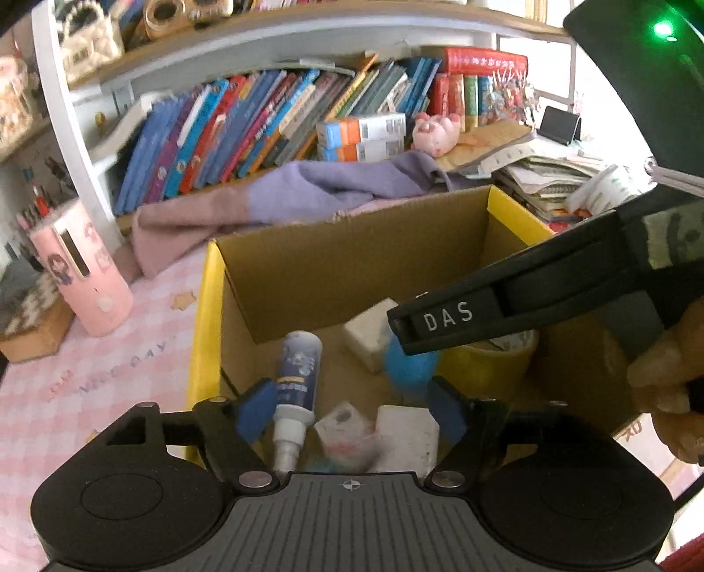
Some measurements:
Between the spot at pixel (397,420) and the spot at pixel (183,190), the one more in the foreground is the spot at pixel (397,420).
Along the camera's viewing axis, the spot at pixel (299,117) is fifty-one centimetres out.
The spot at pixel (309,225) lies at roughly twenty-four centimetres from the camera.
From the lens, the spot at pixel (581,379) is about nineteen centimetres away.
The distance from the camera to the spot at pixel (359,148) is fifty-one centimetres.
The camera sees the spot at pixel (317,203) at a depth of forty-six centimetres.
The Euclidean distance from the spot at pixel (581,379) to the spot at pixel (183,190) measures sixty-four centimetres.
